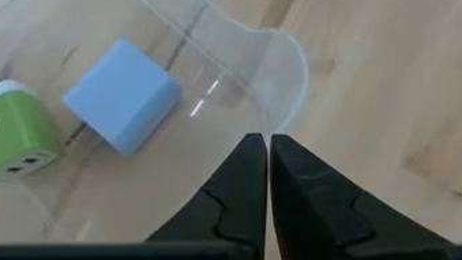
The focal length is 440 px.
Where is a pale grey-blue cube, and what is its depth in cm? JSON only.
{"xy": [123, 94], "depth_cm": 21.2}
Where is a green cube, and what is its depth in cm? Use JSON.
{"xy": [6, 130], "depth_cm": 20.3}
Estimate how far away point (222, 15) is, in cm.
25.6
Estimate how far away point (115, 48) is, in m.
0.222
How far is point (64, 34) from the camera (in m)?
0.259
